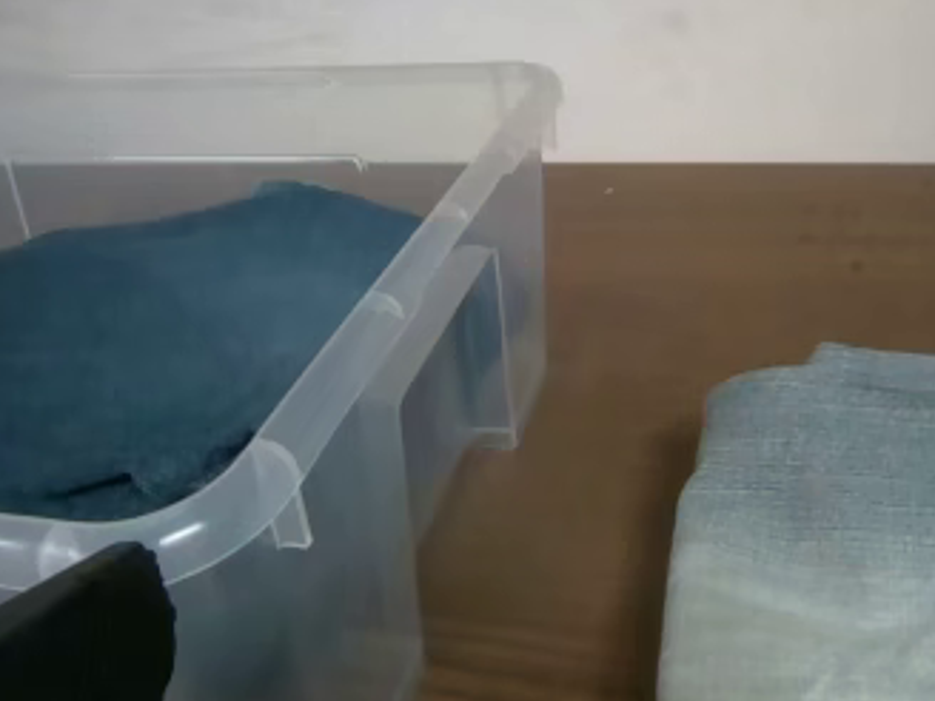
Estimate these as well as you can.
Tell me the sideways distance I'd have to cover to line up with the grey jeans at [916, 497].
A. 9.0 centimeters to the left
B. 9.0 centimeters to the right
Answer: B
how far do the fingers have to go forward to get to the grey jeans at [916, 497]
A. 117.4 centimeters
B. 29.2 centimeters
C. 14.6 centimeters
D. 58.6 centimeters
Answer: C
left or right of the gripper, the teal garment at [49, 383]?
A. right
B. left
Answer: B
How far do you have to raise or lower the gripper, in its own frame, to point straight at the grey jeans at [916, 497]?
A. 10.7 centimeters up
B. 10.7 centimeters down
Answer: B
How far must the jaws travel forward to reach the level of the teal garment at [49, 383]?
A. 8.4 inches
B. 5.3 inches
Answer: A
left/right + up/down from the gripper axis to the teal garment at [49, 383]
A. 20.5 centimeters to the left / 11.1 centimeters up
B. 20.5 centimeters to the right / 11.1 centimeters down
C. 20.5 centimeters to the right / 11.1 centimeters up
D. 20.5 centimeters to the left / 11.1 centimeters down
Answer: D
